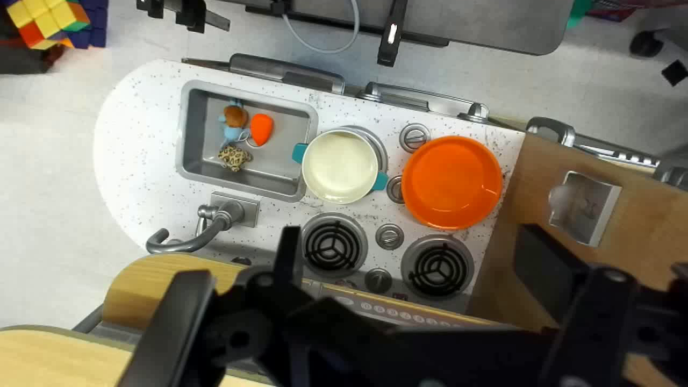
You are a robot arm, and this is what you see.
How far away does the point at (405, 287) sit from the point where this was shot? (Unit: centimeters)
about 74.9 centimeters

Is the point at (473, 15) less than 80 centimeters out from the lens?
yes

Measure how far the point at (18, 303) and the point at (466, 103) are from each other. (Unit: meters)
about 1.881 meters

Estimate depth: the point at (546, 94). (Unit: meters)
about 1.141 meters

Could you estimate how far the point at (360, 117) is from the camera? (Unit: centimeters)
about 68.3 centimeters

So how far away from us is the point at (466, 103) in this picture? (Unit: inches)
about 30.4 inches

